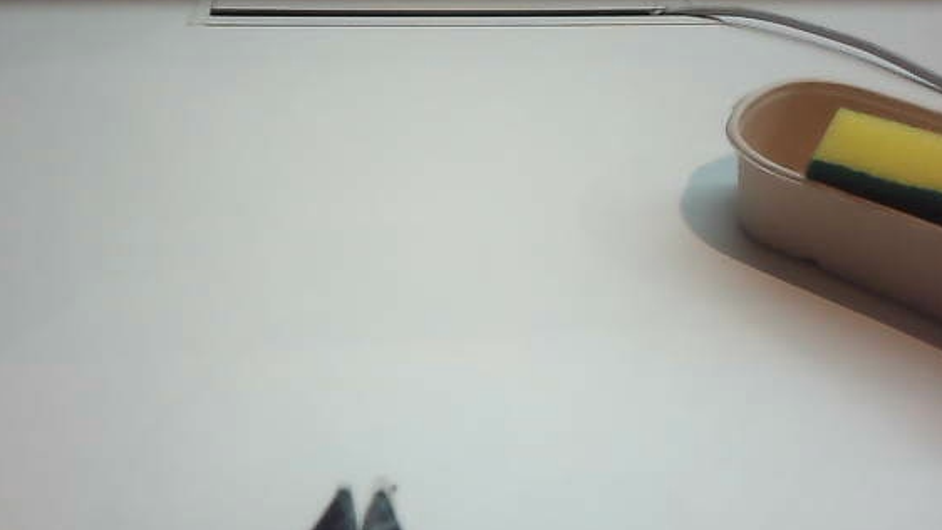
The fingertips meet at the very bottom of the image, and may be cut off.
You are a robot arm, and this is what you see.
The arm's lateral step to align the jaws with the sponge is 19 cm right.
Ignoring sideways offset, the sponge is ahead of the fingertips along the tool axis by 21 cm.
